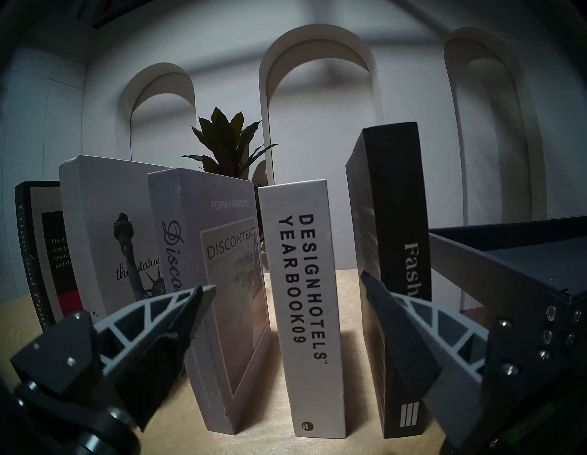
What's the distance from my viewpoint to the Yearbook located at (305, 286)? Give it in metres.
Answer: 0.15 metres
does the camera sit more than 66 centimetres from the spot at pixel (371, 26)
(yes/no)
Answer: yes
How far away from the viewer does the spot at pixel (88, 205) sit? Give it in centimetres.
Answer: 17 centimetres
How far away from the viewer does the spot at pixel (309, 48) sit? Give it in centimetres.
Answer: 154 centimetres
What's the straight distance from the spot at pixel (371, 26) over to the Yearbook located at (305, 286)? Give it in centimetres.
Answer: 191 centimetres
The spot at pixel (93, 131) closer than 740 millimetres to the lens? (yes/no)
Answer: no
